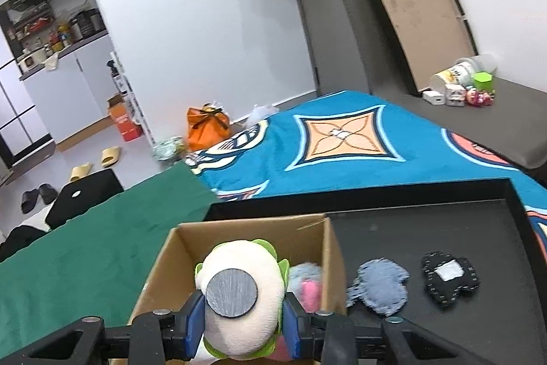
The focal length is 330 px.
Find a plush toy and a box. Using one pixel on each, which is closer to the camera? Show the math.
Plush toy: pixel (243, 279), depth ≈ 12.3 cm
Box: pixel (129, 129), depth ≈ 186.0 cm
Comparison: 12.3 < 186.0
Closer: plush toy
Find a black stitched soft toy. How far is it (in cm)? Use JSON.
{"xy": [449, 275], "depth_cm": 25.1}
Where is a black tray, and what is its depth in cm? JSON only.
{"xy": [510, 321], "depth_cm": 21.0}
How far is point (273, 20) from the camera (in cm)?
131.1
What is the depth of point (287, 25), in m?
1.34
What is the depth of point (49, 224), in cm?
104.3
